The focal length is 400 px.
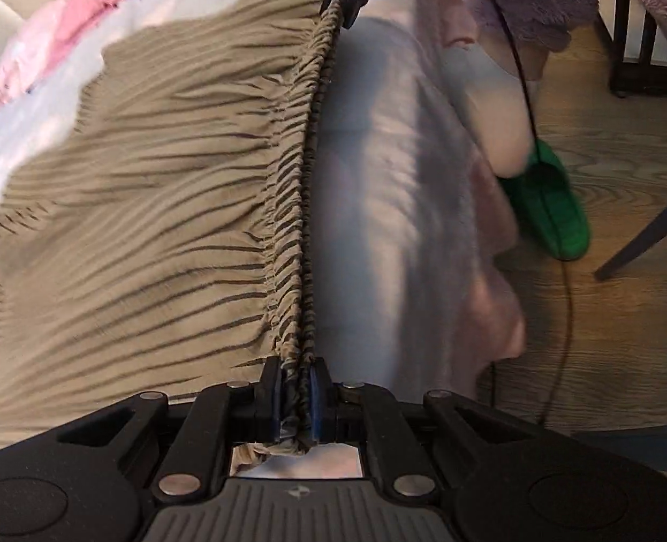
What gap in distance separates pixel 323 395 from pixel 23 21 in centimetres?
176.7

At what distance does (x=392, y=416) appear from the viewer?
0.279 ft

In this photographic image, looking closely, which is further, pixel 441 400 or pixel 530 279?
pixel 530 279

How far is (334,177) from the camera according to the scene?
8.22 inches

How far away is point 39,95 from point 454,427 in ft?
3.314

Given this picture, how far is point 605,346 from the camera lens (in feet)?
1.967

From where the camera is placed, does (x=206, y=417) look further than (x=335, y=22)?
No

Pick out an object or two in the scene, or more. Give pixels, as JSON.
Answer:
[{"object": "elastic waistband", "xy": [296, 216]}]

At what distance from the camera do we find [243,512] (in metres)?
0.053

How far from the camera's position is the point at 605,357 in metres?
0.595

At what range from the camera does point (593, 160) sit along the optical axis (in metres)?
0.637

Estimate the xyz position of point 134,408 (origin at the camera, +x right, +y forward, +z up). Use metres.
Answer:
(-0.044, 0.079, -0.031)

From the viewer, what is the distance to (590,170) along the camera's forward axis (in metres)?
0.636

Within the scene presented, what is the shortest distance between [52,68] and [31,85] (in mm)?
149

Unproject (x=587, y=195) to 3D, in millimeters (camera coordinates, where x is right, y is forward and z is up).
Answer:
(474, 629, 138)

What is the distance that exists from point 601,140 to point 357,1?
0.710 metres

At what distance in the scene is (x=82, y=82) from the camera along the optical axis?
50.2 cm

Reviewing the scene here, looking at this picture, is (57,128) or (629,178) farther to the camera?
(629,178)
